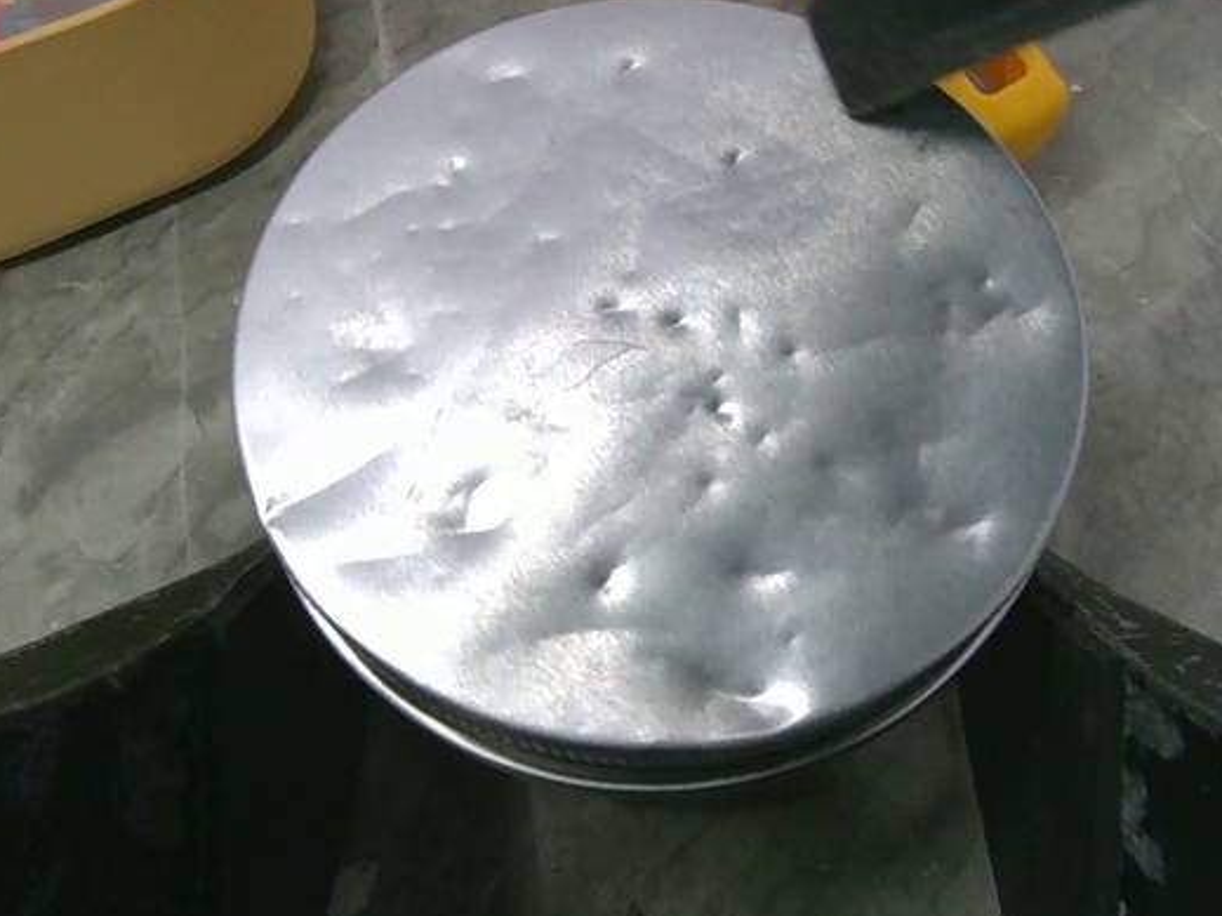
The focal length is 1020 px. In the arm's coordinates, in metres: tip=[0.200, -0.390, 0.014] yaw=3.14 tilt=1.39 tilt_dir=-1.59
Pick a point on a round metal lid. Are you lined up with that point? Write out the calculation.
Round metal lid: pixel (660, 368)
Where the gripper would land, going straight down: (676, 511)
Error right in the image ≈ -0.005 m
Error up in the image ≈ -0.009 m (as if seen from straight overhead; perspective puts the point's pixel above the landing spot)
Image right, in the arm's axes = (cos(yaw), sin(yaw)) = (cos(3.14), sin(3.14)) = (-1.000, 0.002)
Image up, in the arm's axes = (-sin(yaw), cos(yaw)) = (-0.002, -1.000)
Move = error right · image right + error up · image up = -0.005 · (-1.000, 0.002) + (-0.009) · (-0.002, -1.000) = (0.005, 0.009) m
New position = tip + move = (0.200, -0.390) + (0.005, 0.009) = (0.205, -0.381) m
Distance to move = √(0.005² + 0.009²) = 0.010 m
Lined up (within 0.02 m)? 0.010 < 0.02, so yes
